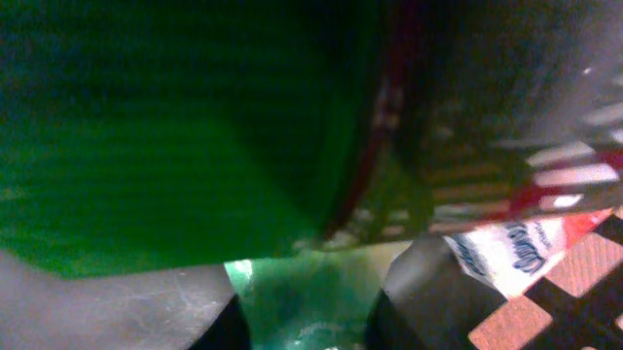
- Need to know if the spot at pixel (481, 320) is further from the camera than the spot at pixel (385, 318).
[A] No
[B] Yes
- B
- If I'm looking through this camera, how far away is the spot at pixel (209, 294)?
[A] 9.5 cm
[B] 4.7 cm
- A
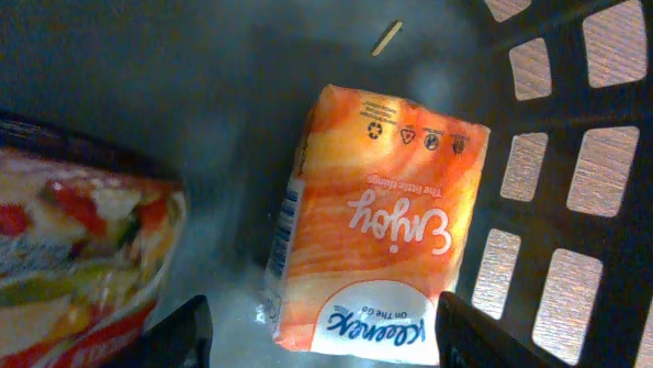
- Need to know if the spot at pixel (462, 365) is further from the camera than the spot at pixel (266, 220).
[A] Yes
[B] No
- B
- If I'm looking through this camera, how far away is the spot at pixel (145, 36)?
[A] 10.6 cm
[B] 5.4 cm
- A
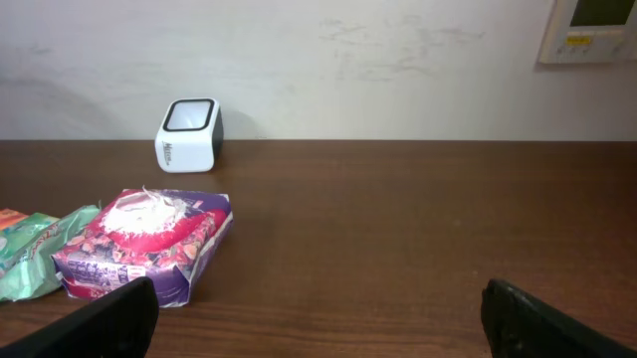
- Need to know if the spot at pixel (130, 155) is further from the camera than the spot at pixel (466, 222).
[A] Yes
[B] No
- A
- If I'm looking through this camera, how far away is the spot at pixel (243, 117)?
[A] 31.0 cm
[B] 7.7 cm
[C] 15.4 cm
[D] 62.3 cm
- D
